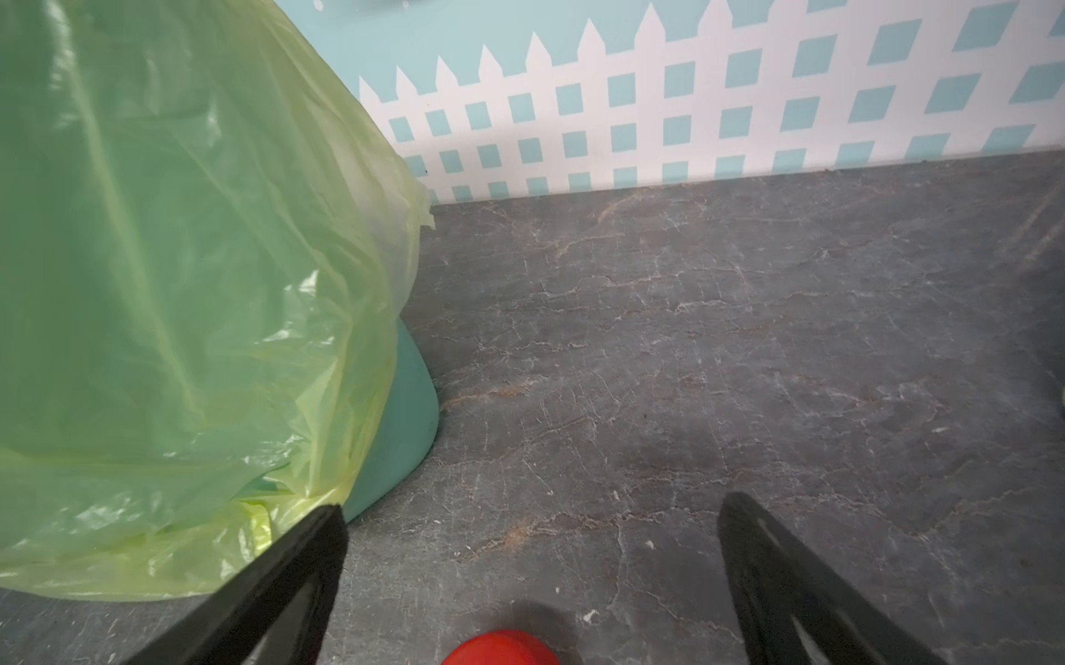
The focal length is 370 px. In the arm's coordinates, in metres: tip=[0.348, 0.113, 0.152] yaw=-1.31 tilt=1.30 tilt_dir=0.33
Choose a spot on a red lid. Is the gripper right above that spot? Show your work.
Red lid: pixel (486, 645)
Going straight down, the gripper lands at: (592, 642)
Error right in the image ≈ -0.046 m
Error up in the image ≈ -0.004 m
Image right, in the arm's axes = (cos(yaw), sin(yaw)) = (cos(-1.31), sin(-1.31)) = (0.258, -0.966)
Image up, in the arm's axes = (-sin(yaw), cos(yaw)) = (0.966, 0.258)
Move = error right * image right + error up * image up = -0.046 * (0.258, -0.966) + (-0.004) * (0.966, 0.258) = (-0.016, 0.043) m
Target = tip + move = (0.348, 0.113) + (-0.016, 0.043) = (0.332, 0.156) m
Length of the move = sqrt((-0.016)^2 + 0.043^2) = 0.046 m
Lined up (within 0.02 m)? 0.046 >= 0.02, so no
